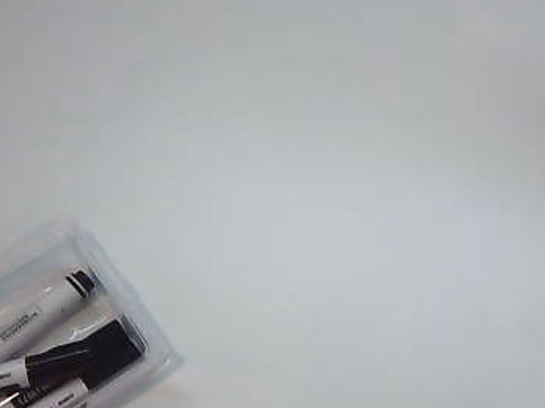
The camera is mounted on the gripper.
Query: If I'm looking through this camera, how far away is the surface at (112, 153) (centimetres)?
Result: 46.5
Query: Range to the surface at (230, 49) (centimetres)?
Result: 50.8
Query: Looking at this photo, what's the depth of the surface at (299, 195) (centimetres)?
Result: 44.9
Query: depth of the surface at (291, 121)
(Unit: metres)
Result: 0.478
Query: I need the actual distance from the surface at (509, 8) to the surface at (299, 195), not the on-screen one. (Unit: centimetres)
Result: 23.1
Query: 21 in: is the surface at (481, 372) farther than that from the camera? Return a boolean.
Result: false
